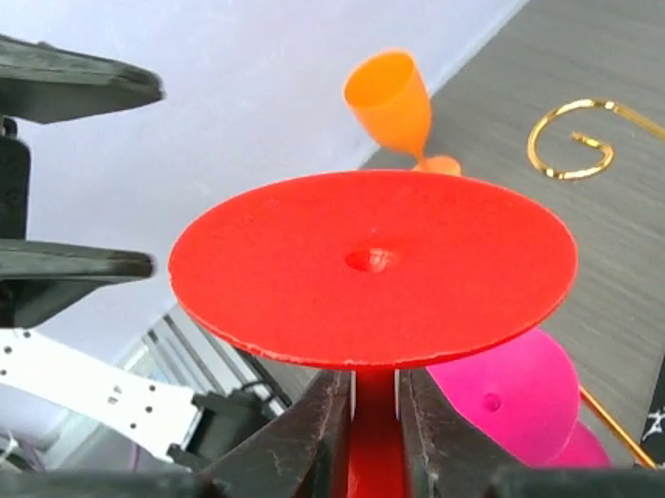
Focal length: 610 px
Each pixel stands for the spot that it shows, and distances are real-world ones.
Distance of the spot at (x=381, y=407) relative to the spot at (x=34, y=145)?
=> 65.1 centimetres.
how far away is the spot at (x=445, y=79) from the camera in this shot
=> 88.4 centimetres.
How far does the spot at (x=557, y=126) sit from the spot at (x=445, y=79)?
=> 21.9 centimetres.
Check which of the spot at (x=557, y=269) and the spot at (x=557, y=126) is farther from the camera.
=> The spot at (x=557, y=126).
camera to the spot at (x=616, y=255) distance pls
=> 58.7 centimetres.
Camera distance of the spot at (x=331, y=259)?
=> 11.1 centimetres.
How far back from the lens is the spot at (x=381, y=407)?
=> 11.7 centimetres.
